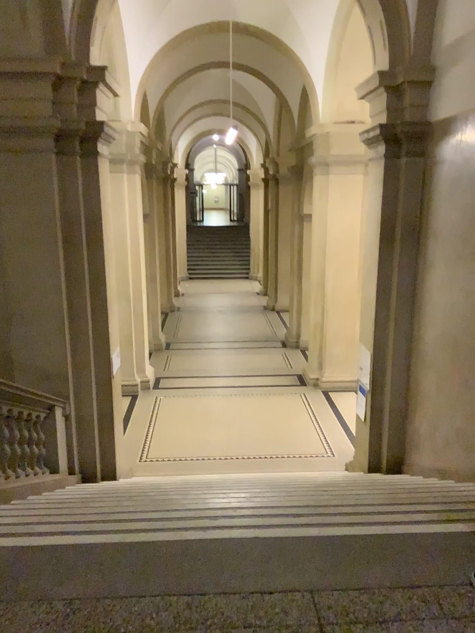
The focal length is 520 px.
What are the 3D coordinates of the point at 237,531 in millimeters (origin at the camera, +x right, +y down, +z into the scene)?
(4, 874, 2055)

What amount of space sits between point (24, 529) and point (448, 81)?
4609 mm

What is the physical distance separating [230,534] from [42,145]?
409 cm

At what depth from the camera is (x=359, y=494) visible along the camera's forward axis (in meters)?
3.00

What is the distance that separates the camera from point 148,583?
1778 mm

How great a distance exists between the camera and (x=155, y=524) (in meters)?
2.10

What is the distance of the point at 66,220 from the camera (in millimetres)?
4969

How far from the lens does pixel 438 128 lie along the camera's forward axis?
15.6ft

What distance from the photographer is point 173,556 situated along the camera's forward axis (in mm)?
1917

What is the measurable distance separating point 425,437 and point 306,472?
3.82ft

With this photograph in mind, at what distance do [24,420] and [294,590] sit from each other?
310cm

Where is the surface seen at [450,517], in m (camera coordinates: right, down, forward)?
(0.95, 0.92, 2.32)

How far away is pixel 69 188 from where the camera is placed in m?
4.97

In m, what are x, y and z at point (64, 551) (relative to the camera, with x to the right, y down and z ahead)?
(-0.65, 0.91, 1.96)

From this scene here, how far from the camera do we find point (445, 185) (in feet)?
15.3

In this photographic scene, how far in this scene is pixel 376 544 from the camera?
1975 millimetres

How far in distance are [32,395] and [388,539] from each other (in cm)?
315
